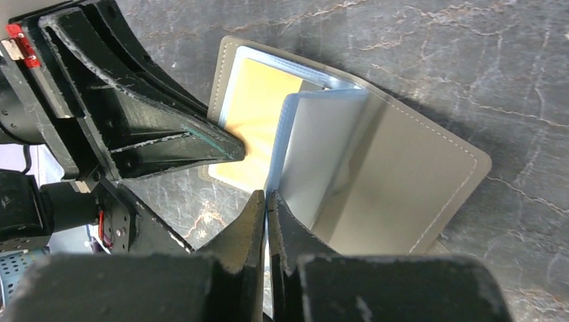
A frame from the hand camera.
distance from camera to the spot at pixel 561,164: 13 cm
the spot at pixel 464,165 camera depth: 15 cm
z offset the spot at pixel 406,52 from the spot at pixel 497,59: 2 cm
